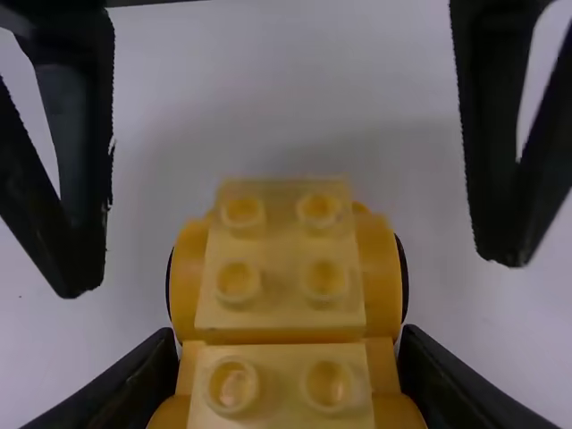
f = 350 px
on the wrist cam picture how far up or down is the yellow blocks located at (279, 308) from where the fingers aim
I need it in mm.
up 28 mm
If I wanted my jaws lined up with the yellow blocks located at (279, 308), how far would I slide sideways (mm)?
left 2 mm
